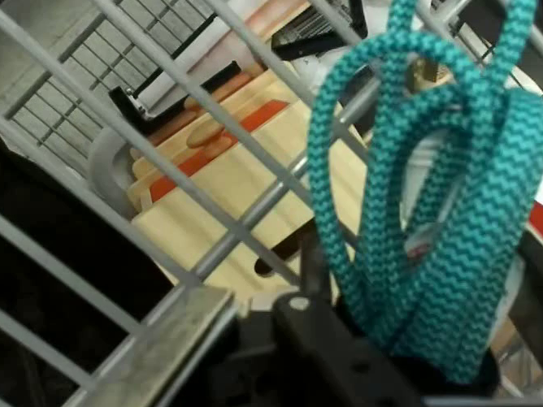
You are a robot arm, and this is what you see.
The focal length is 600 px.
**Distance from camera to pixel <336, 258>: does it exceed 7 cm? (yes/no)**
Yes.

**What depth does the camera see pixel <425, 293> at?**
The estimated depth of pixel <425, 293> from the camera is 13.4 cm.

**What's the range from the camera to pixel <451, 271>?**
Looking through the camera, pixel <451, 271> is about 12.9 cm away.

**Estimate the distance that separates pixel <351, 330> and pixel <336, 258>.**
The straight-line distance between pixel <351, 330> and pixel <336, 258> is 2.0 cm.

